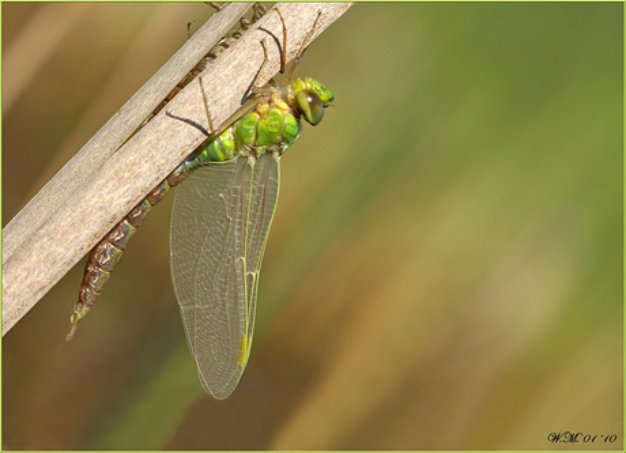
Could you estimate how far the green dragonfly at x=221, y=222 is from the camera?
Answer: 7.4 cm
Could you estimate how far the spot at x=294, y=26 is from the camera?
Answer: 5.5 cm
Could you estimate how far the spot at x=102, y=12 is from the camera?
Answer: 8.5 cm
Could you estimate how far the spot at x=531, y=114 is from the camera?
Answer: 8.3 cm
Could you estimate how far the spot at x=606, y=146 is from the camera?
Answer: 8.2 cm
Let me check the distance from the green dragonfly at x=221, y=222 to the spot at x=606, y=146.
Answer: 6.1 cm
